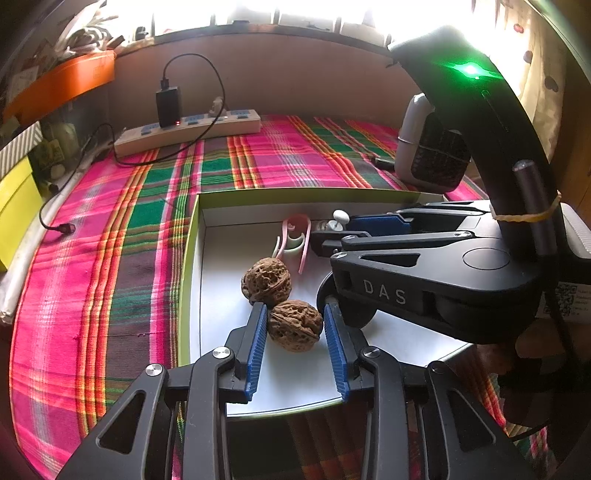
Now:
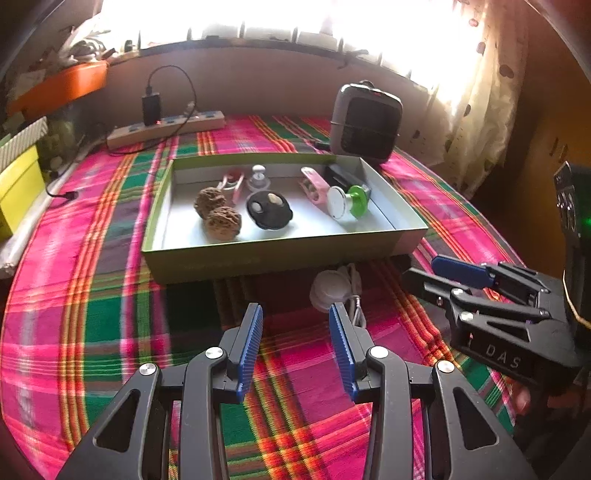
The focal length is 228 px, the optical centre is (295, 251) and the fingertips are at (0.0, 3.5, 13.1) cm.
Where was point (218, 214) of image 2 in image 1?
[290, 320]
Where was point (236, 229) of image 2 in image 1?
[316, 344]
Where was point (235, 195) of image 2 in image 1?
[301, 265]
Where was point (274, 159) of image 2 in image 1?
[341, 196]
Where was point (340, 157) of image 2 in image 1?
[423, 195]
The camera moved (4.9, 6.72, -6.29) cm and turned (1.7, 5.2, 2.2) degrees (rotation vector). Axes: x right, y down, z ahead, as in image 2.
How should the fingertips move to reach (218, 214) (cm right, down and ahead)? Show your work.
Same point in image 1: (290, 320)
Lens distortion: small
Without the rotation = (290, 320) rotated by (-1.7, -5.2, -2.2) degrees = (272, 328)
Shift in y = 328 - 214 = 114 px
Pixels from centre = 328 - 251 = 77 px
Depth = (focal length * move down - pixels from centre * move ahead) / shift = (228 * 6.72 - 77 * (-6.29)) / 114 = (1532.16 - (-484.33)) / 114 = 2016.49 / 114 = 17.7 cm
Right of the camera: about -6.2 cm
Down from the camera: about -3.0 cm
From the fingertips = (right, down, depth) - fingertips = (-6.2, -3.0, 17.7) - (0.0, 3.5, 13.1) = (-6.2, -6.5, 4.6) cm
Between the fingers? no
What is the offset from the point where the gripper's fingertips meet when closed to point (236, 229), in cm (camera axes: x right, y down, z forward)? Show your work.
Same point in image 1: (316, 344)
Lens distortion: small
Without the rotation = (316, 344) rotated by (-1.7, -5.2, -2.2) degrees = (299, 351)
Shift in y = 351 - 229 = 122 px
Pixels from centre = 351 - 251 = 100 px
Depth = (focal length * move down - pixels from centre * move ahead) / shift = (228 * 6.72 - 100 * (-6.29)) / 122 = (1532.16 - (-629)) / 122 = 2161.16 / 122 = 17.7 cm
Right of the camera = (x - centre x) * depth / focal length = (236 - 295) * 17.7 / 228 = -4.6 cm
Down from the camera = (y - centre y) * depth / focal length = (229 - 251) * 17.7 / 228 = -1.7 cm
From the fingertips = (right, down, depth) - fingertips = (-4.6, -1.7, 17.7) - (0.0, 3.5, 13.1) = (-4.6, -5.2, 4.6) cm
Between the fingers? no
